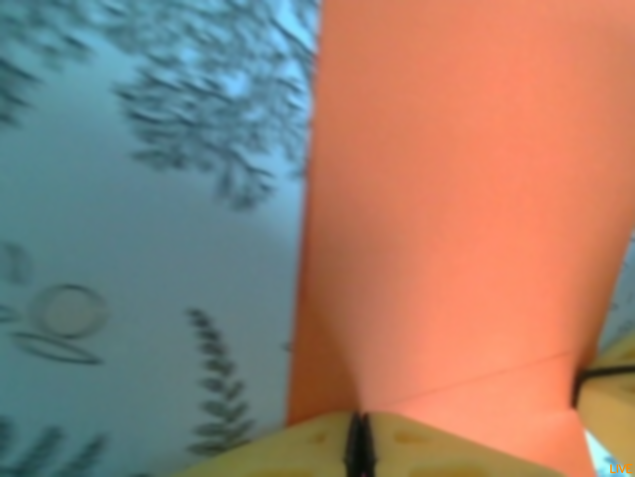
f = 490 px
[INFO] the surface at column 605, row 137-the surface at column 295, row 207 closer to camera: The surface at column 295, row 207
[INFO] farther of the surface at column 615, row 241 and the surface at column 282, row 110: The surface at column 615, row 241
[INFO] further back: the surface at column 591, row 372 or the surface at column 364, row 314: The surface at column 591, row 372
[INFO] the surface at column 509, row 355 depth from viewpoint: 4.4 inches
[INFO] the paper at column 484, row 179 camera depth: 3.7 inches
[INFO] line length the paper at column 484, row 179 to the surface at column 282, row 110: 1.8 inches
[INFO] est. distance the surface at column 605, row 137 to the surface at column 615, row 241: 1.2 inches
